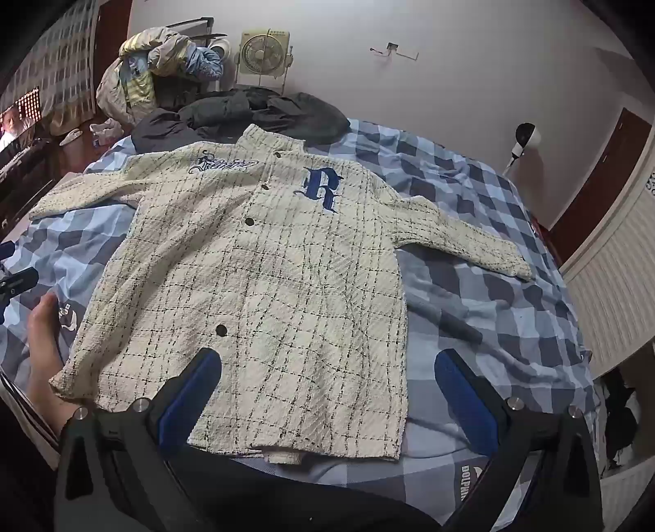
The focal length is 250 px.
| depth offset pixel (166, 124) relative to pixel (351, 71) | -1.03 metres. |
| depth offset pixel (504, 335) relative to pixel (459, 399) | 0.28 metres. |
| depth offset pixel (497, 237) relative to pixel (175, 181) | 0.17 metres. |
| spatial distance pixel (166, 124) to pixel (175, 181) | 0.33 metres. |
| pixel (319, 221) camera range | 0.39 metres. |
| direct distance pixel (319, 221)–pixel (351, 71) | 1.94 metres. |
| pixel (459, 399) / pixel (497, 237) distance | 0.60 metres. |
